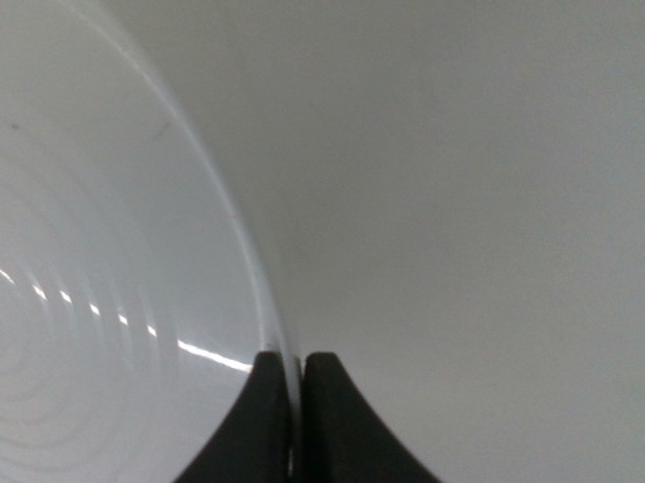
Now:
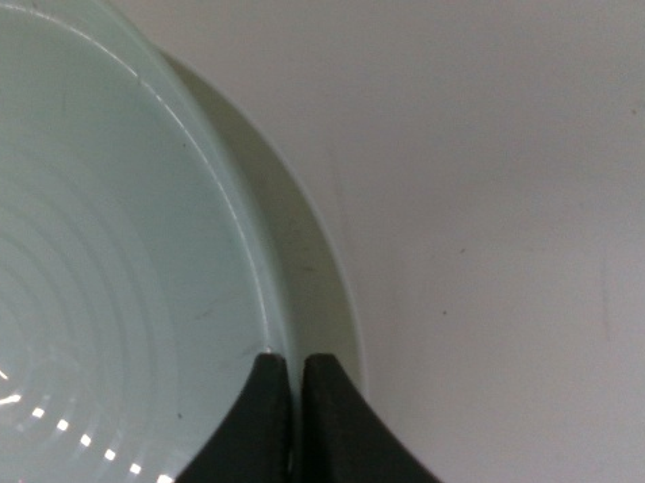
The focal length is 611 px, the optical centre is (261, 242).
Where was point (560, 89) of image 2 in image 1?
out of view
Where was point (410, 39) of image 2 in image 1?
out of view
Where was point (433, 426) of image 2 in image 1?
[332, 210]
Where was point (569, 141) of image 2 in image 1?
out of view
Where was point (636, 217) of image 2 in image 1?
[455, 20]
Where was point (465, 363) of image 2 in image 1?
[349, 154]
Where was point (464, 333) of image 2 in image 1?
[346, 131]
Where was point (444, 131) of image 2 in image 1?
out of view
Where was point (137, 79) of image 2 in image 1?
out of view
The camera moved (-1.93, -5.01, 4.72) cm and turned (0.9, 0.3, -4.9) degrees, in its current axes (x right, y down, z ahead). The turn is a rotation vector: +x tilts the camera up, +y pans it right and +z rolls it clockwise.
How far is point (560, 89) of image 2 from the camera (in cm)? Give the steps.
Match in image 1: out of view, so can't triangulate
Depth ≈ 13.2 cm
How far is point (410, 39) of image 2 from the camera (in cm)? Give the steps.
Match in image 1: out of view, so can't triangulate
Depth ≈ 14.2 cm
